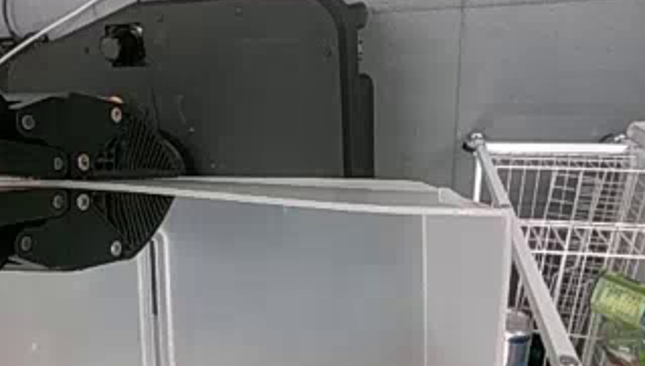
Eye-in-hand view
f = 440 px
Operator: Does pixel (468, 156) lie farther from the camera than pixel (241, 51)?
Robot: Yes.
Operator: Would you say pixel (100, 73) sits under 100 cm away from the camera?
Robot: Yes.
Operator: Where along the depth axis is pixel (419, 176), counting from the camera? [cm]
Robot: The camera is 97.9 cm from pixel (419, 176).
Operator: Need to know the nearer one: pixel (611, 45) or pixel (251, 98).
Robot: Going with pixel (251, 98).
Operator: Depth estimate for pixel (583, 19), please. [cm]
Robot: It's roughly 80.3 cm from the lens.
